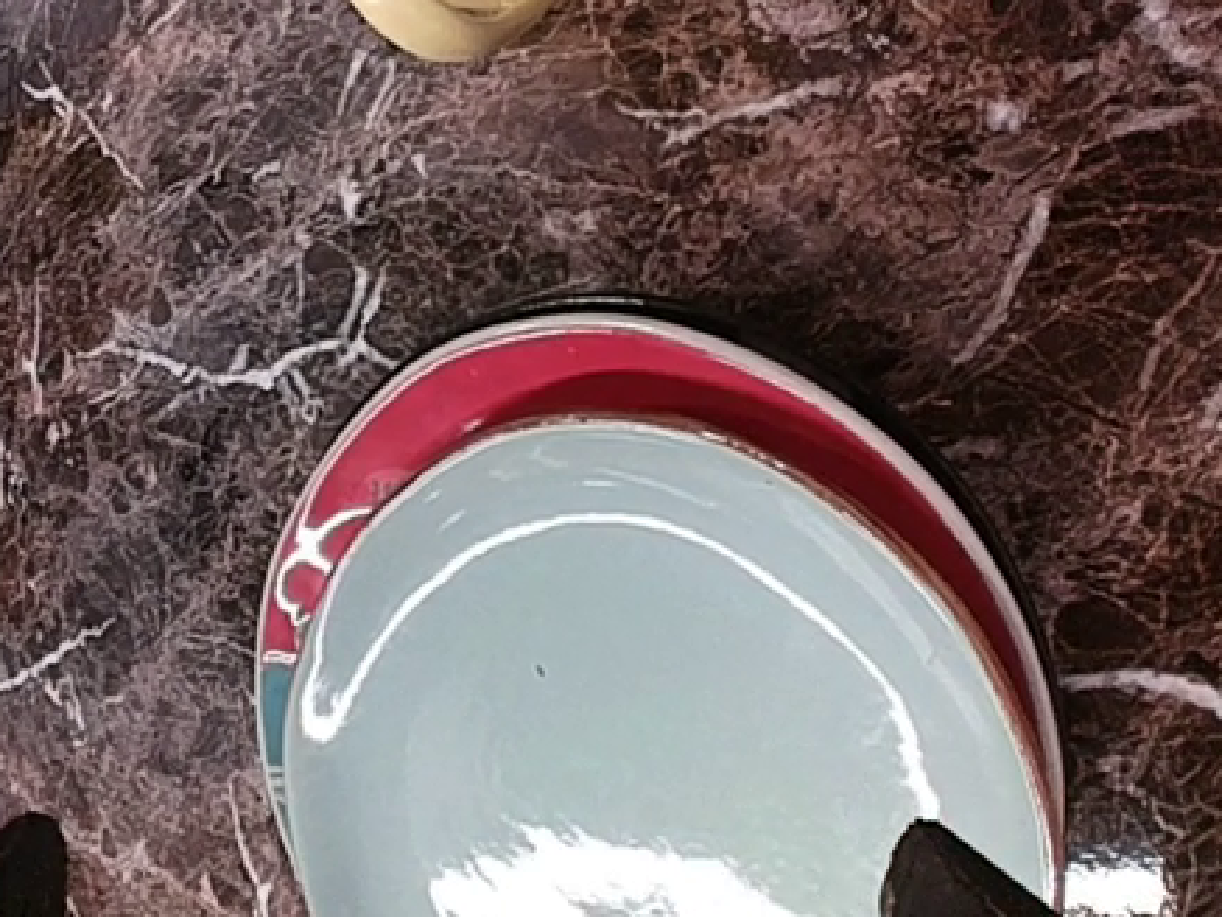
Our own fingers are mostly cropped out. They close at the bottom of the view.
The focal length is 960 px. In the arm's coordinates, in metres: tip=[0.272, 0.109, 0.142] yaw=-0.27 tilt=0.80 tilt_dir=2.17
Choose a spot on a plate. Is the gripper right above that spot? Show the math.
Plate: at (633, 708)
Spot straight below the gripper: (798, 690)
Error right in the image ≈ -0.040 m
Error up in the image ≈ -0.011 m
Image right, in the arm's axes = (cos(yaw), sin(yaw)) = (cos(-0.27), sin(-0.27)) = (0.964, -0.267)
Image up, in the arm's axes = (-sin(yaw), cos(yaw)) = (0.267, 0.964)
Move = error right × image right + error up × image up = -0.040 × (0.964, -0.267) + (-0.011) × (0.267, 0.964) = (-0.041, 0.000) m
Goal = tip + move = (0.272, 0.109) + (-0.041, 0.000) = (0.231, 0.109) m
Length of the move = √((-0.041)² + 0.000²) = 0.041 m
Lined up (within 0.02 m)? 0.041 ≥ 0.02, so no
